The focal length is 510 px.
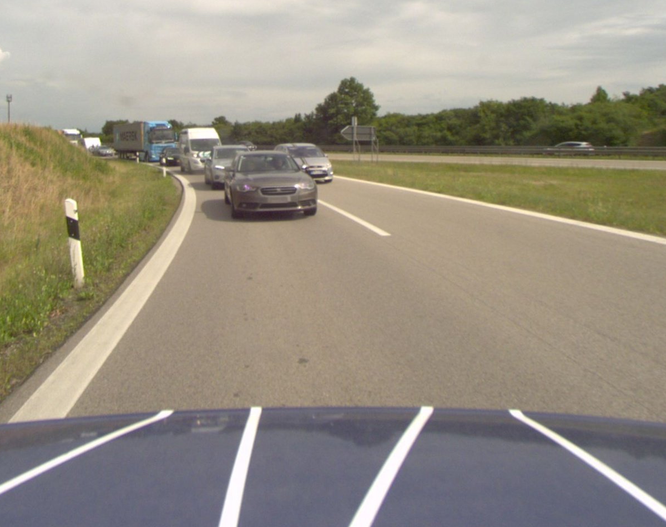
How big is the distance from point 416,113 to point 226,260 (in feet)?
242

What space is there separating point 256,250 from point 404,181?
1509 centimetres

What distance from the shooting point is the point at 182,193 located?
1815 cm

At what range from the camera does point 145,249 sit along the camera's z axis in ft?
27.5

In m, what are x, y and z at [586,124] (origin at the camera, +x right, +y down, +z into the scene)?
(27.02, -15.34, 57.67)

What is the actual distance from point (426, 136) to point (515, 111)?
11446 mm

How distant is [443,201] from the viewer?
14.4 m

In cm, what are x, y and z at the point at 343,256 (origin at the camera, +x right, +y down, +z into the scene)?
(10, -14, 789)

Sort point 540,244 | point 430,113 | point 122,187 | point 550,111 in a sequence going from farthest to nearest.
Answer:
point 430,113 → point 550,111 → point 122,187 → point 540,244

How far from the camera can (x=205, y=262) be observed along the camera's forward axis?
24.2ft

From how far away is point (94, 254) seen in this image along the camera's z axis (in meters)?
7.61

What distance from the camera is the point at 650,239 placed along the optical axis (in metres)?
9.07

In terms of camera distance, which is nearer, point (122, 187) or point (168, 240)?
point (168, 240)

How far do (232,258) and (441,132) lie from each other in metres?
65.8

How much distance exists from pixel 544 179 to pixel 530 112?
4263cm

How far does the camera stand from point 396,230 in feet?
32.8

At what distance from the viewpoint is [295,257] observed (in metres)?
7.75

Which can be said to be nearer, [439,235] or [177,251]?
[177,251]

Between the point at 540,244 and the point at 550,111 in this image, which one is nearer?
the point at 540,244

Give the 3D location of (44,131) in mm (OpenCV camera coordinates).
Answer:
(-17949, -7905, 28240)

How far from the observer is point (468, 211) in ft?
40.5

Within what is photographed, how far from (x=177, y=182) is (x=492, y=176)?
16.3 m

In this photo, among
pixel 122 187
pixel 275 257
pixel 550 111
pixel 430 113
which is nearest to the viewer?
pixel 275 257
